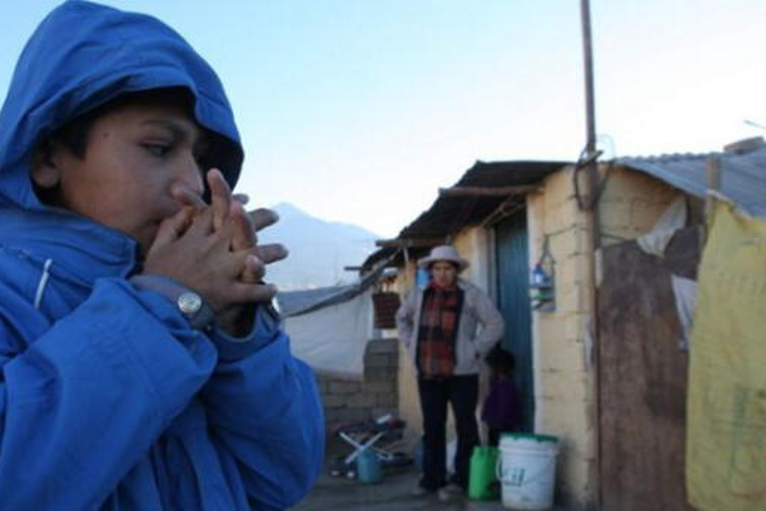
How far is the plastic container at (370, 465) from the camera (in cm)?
822.7
